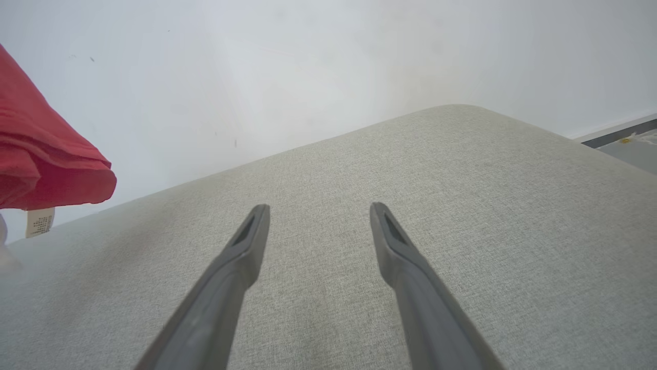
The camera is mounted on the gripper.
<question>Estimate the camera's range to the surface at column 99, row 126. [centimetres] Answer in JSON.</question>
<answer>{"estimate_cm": 52.6}</answer>
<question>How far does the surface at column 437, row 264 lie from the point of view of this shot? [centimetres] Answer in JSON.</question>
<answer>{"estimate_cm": 18.5}</answer>
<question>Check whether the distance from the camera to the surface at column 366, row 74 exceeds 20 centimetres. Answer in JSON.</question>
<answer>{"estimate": true}</answer>
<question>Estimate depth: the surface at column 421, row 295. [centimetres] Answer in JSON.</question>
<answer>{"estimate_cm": 6.7}</answer>
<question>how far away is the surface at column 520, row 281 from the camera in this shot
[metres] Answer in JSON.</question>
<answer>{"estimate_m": 0.163}</answer>
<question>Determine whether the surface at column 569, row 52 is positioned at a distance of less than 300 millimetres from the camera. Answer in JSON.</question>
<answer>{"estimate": false}</answer>
